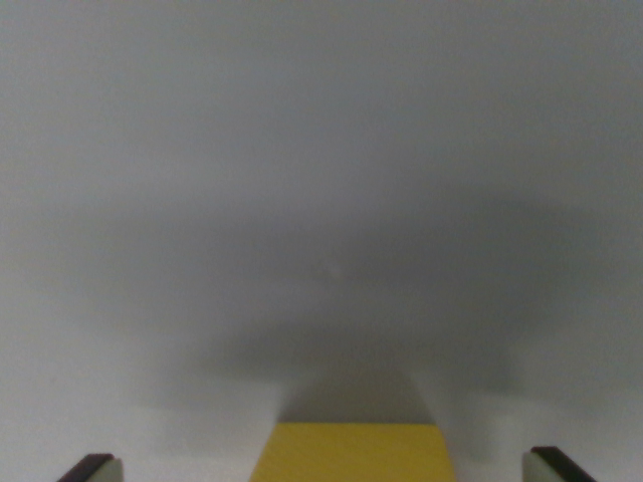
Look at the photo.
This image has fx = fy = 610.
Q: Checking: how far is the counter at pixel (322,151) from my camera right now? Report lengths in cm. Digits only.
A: 16.2
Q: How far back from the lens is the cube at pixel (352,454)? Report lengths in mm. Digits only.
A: 150
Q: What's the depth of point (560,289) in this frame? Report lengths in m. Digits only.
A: 0.159
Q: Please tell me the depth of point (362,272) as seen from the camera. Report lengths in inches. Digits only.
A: 6.4
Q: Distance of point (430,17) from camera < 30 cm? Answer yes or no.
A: Yes.
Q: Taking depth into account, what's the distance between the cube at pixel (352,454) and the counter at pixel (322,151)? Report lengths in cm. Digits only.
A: 7.7
